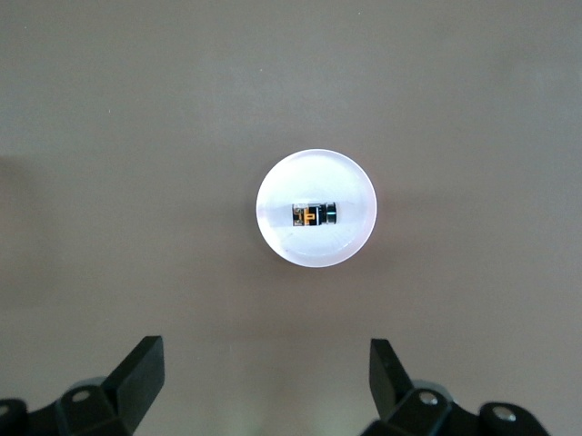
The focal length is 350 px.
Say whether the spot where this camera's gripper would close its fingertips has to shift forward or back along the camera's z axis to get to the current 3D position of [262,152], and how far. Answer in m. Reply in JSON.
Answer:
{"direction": "forward", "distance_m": 0.375}

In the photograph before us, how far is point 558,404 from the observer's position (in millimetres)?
609

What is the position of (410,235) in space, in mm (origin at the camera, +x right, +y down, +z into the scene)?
(186, 26, 559)

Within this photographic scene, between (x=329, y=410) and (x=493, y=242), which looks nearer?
(x=493, y=242)

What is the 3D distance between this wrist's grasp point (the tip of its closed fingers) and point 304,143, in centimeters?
41.1

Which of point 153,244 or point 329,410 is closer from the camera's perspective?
point 153,244

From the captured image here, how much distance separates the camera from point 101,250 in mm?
576

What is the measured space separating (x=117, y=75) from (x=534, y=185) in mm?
655

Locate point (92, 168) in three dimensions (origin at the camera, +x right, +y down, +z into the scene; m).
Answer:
(-0.316, -0.080, 0.550)

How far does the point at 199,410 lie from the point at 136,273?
0.28 metres

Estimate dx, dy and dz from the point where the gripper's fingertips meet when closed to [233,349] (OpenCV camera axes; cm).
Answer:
(-9.3, 16.5, 44.2)

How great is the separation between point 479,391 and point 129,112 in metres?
0.74

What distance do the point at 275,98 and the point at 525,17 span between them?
37.0 centimetres

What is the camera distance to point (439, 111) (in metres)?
0.52

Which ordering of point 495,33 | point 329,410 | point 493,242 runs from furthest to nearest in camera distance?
point 329,410 > point 493,242 > point 495,33

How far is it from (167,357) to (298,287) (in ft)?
0.87

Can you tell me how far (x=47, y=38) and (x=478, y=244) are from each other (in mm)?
727

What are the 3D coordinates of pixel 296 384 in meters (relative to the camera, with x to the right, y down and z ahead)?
(0.006, 0.291, 0.617)

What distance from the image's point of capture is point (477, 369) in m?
0.60

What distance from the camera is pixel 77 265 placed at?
58.3 cm

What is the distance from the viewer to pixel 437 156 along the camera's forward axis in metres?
0.53

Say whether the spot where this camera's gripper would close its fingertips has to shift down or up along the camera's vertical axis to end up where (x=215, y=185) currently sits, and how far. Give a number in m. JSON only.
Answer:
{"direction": "up", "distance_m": 0.113}

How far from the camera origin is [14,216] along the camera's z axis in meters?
0.57

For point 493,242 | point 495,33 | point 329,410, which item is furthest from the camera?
point 329,410

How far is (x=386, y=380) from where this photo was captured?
120 mm

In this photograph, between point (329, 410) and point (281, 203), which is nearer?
point (281, 203)

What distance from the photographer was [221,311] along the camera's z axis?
592mm
